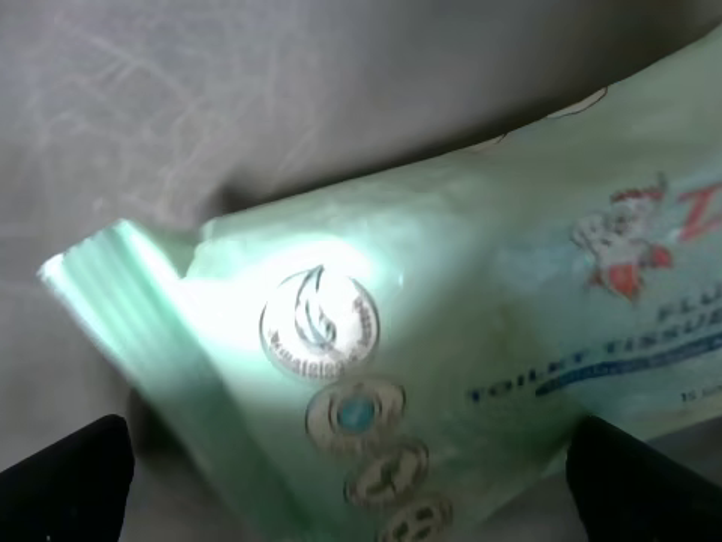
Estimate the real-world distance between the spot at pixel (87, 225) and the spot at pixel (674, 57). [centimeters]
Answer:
Straight line: 11.0 cm.
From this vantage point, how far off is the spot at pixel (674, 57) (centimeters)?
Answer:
Roughly 8.8 cm.
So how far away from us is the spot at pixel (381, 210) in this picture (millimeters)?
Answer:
79 mm or so.
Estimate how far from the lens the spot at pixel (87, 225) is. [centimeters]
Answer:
Depth: 8.7 cm.
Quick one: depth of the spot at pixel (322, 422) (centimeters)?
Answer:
8.2 cm.
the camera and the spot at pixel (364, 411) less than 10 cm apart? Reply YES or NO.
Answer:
YES.
